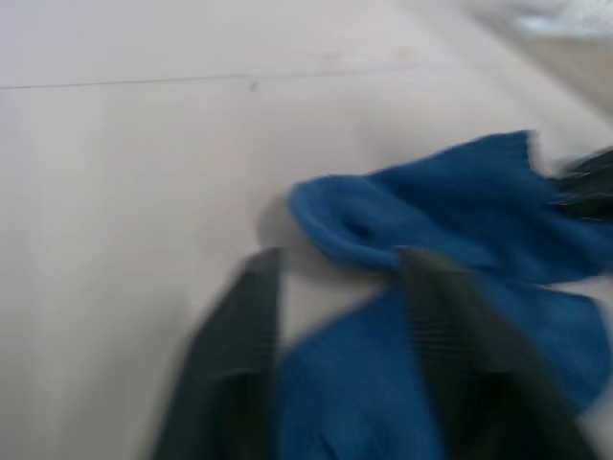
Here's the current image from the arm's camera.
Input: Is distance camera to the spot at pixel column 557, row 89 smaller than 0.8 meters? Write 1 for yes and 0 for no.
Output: 1
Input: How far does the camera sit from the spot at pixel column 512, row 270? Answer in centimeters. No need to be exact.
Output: 19 centimeters from the camera.
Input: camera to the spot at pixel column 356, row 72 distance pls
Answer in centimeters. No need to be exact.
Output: 29 centimeters or so.
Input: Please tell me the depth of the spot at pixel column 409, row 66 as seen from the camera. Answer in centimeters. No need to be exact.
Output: It's roughly 32 centimeters from the lens.
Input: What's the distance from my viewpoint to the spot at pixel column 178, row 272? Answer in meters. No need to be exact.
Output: It's about 0.15 meters away.
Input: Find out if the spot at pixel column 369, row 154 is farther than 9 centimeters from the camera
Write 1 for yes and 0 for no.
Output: 1
